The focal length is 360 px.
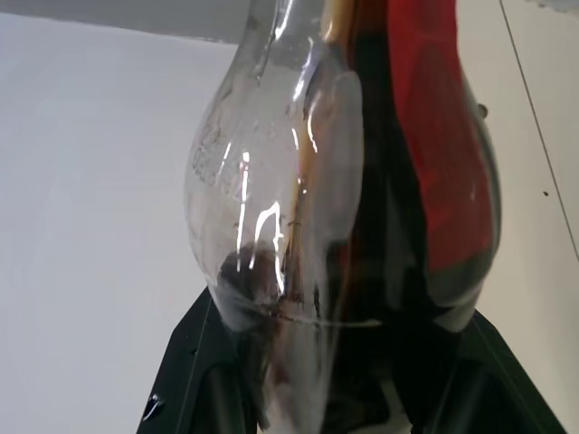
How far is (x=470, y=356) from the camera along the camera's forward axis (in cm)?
6.7

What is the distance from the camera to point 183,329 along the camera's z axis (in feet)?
0.232

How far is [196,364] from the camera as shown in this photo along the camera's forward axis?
63 mm

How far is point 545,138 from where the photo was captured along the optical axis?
352 mm

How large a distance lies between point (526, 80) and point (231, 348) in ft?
1.481

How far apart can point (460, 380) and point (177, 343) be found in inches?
2.14

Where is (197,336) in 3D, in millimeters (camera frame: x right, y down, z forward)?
(-17, 22, 68)

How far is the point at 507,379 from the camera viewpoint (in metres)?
0.063

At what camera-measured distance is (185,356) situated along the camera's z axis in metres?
0.065

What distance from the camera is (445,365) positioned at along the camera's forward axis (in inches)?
2.63

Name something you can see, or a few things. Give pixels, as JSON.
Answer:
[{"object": "dark drink", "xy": [399, 225]}]

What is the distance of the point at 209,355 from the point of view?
0.064m

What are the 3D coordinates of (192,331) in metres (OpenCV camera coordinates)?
(-0.019, 0.022, 0.070)
